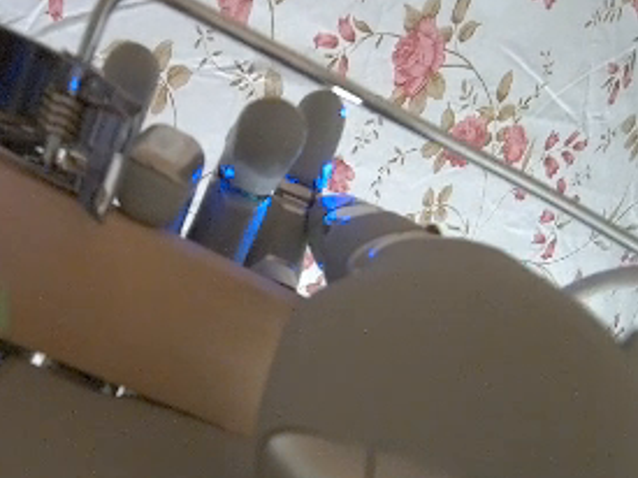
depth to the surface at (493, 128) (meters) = 0.603
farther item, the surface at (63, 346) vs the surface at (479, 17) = surface at (479, 17)
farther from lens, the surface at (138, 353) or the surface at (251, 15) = surface at (251, 15)
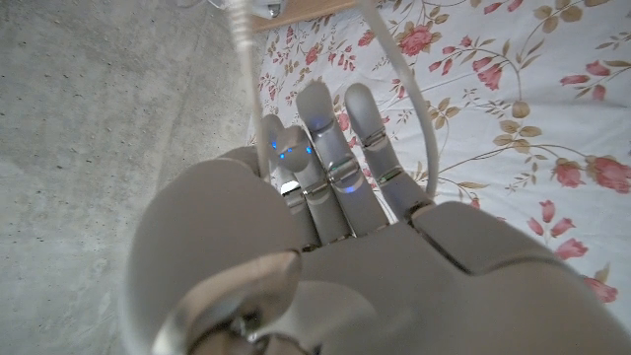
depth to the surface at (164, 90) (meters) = 0.689
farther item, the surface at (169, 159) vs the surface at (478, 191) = surface at (169, 159)
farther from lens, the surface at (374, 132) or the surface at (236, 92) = surface at (236, 92)
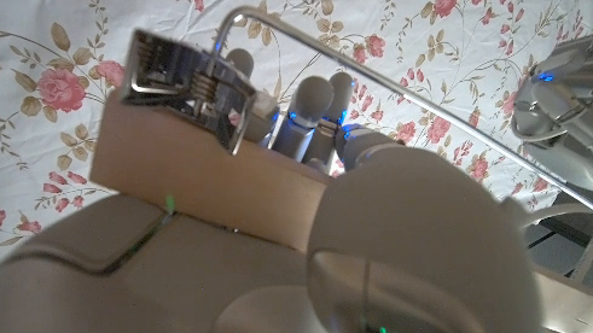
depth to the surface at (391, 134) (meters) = 0.566
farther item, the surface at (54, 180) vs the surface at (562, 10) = surface at (562, 10)
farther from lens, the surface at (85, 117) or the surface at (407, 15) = surface at (407, 15)
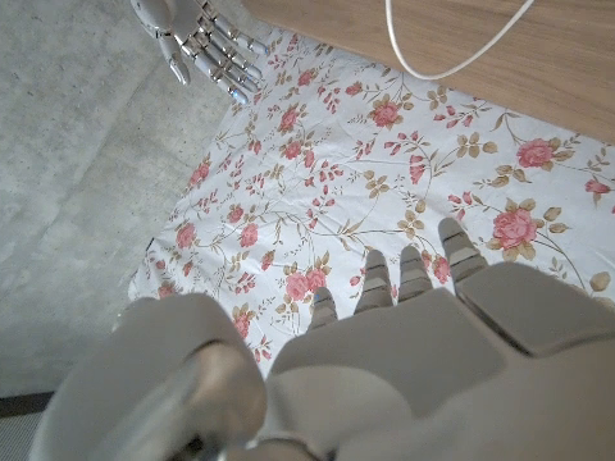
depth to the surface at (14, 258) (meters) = 0.908
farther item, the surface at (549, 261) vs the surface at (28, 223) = surface at (28, 223)
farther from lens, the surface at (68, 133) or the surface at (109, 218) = surface at (109, 218)
